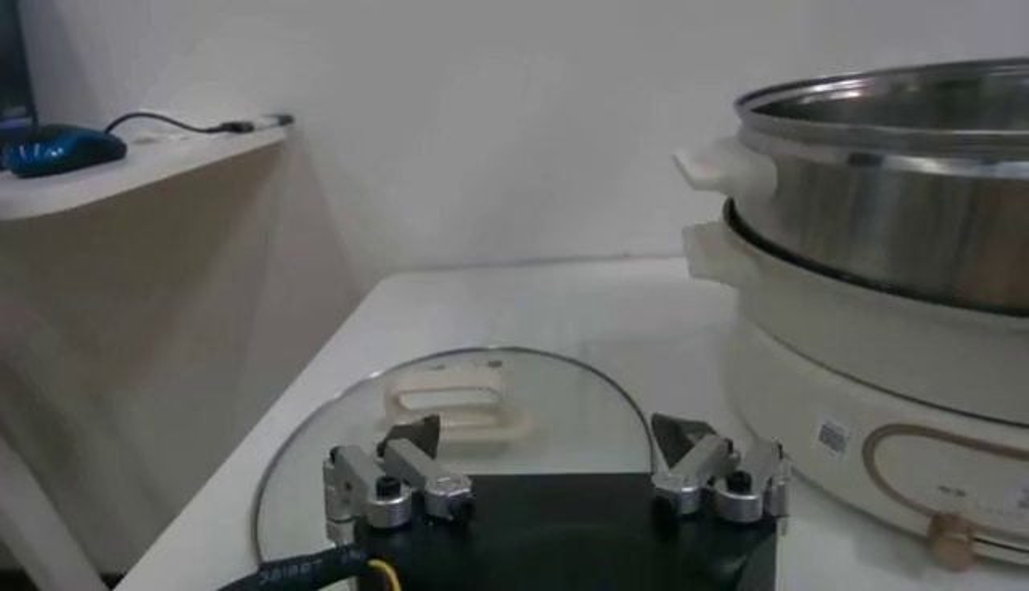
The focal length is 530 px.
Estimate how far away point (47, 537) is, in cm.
94.6
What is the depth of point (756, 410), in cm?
34.9
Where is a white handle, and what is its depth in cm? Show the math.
Pixel: (727, 169)
Edges: (677, 164), (775, 170)
Size in the image = sqrt((775 - 677)**2 + (170 - 164)**2) = 98 px
Physical size ~ 5.7 cm
Distance = focal length * physical size / size in the image = 530 * 5.7 / 98 = 30.8 cm
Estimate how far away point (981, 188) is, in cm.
20.2
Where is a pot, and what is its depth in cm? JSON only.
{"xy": [870, 169], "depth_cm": 23.0}
